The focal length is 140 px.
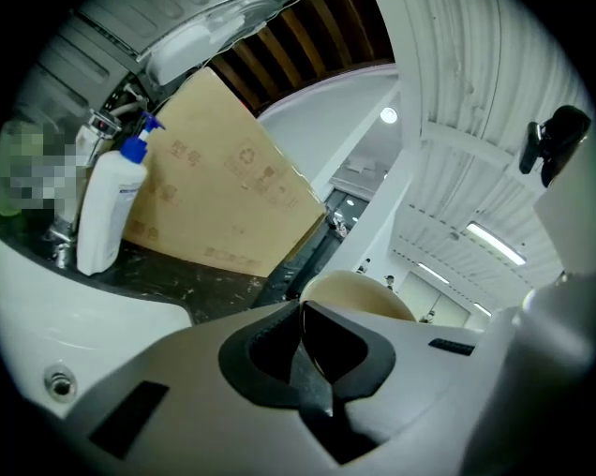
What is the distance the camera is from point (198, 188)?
22.6 cm

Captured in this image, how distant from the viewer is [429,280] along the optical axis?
377.7cm

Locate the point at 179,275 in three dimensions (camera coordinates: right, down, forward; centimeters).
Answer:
(-22.0, 7.0, 21.6)

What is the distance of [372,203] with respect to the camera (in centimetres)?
136.5

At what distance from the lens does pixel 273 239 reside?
442 millimetres

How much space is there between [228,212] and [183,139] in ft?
0.56

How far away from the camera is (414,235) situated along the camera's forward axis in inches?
128.04

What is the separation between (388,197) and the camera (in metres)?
1.30

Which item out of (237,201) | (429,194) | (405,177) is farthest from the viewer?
(429,194)

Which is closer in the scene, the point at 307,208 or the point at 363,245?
the point at 307,208

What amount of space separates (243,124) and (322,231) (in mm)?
1128

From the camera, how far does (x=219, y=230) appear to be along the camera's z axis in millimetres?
309

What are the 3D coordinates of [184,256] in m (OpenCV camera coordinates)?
(-0.267, 0.044, 0.281)

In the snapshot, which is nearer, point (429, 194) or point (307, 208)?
point (307, 208)

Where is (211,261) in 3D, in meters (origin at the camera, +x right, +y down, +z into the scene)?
(-0.230, 0.065, 0.343)

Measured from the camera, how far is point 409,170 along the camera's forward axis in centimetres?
127.7

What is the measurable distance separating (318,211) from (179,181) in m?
0.41

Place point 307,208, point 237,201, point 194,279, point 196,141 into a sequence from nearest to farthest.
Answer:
point 196,141, point 194,279, point 237,201, point 307,208

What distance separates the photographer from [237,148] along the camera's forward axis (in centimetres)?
22.7

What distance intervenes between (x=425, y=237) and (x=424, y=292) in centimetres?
244.2

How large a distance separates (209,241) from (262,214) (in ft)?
0.48

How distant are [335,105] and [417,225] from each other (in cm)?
331.7

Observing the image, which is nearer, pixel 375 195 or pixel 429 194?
pixel 375 195
